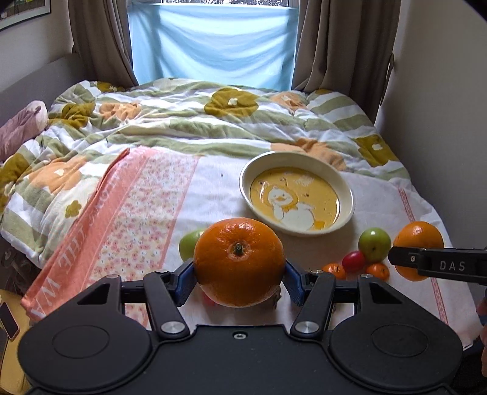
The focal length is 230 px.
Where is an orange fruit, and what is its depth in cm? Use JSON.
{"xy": [239, 261], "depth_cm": 11.8}
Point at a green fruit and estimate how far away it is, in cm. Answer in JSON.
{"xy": [374, 242], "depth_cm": 28.7}
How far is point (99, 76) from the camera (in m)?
1.19
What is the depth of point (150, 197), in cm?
38.1
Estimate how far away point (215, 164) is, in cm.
44.7
